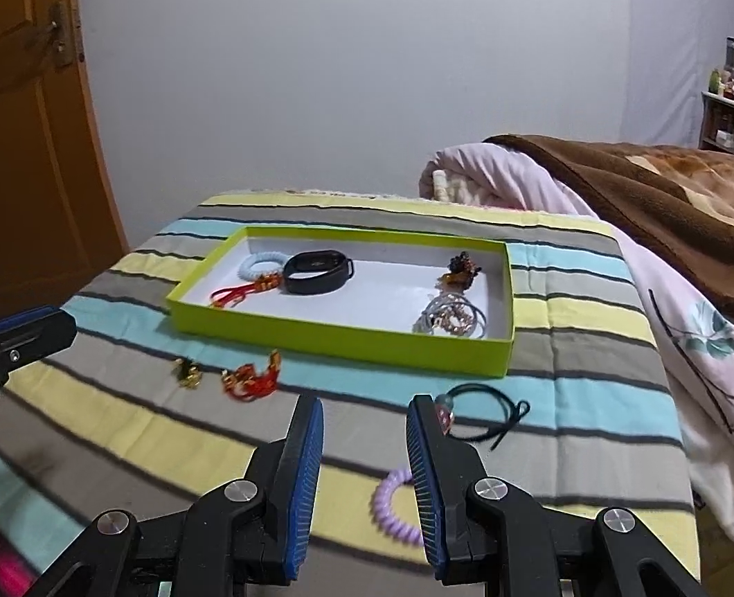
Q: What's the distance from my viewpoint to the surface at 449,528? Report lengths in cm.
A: 7.1cm from the camera.
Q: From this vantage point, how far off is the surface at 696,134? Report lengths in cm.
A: I'd estimate 169.7cm.
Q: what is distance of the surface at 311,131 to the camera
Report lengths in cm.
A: That's 136.0cm.
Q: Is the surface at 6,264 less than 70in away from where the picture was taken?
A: yes
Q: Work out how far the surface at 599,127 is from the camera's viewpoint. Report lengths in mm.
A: I'd estimate 1567mm.
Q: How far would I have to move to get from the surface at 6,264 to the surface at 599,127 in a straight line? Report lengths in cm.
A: About 236.0cm.
